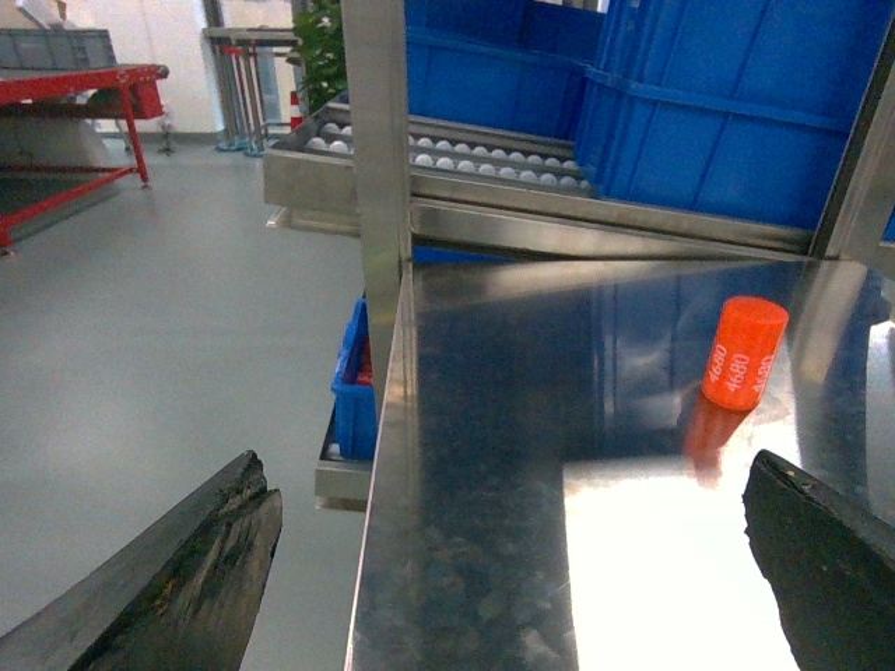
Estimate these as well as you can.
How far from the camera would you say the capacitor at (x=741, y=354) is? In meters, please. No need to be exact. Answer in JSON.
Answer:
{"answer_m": 0.44}
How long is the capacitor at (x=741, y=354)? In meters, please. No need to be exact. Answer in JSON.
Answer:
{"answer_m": 0.09}
